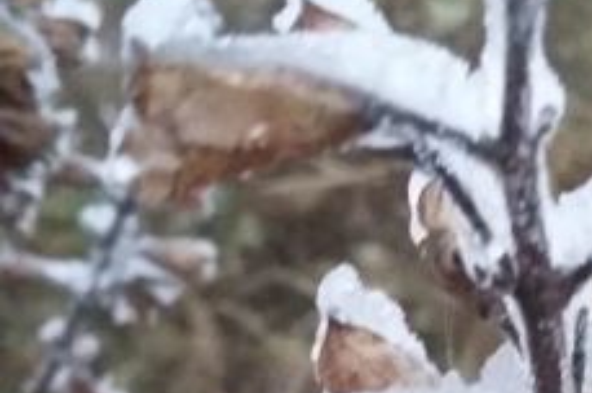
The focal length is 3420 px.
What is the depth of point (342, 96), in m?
0.166
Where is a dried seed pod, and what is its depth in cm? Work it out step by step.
Location: (231, 117)
Opposite edges: (127, 133), (363, 102)
Size in the image = sqrt((363 - 127)**2 + (133 - 102)**2) = 238 px
Real size ~ 1.2 cm
Depth = focal length * real size / size in the image = 3420 * 1.2 / 238 = 17.2 cm
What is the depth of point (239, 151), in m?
0.167
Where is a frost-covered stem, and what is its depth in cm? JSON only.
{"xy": [531, 159], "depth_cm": 16.7}
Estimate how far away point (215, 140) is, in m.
0.167
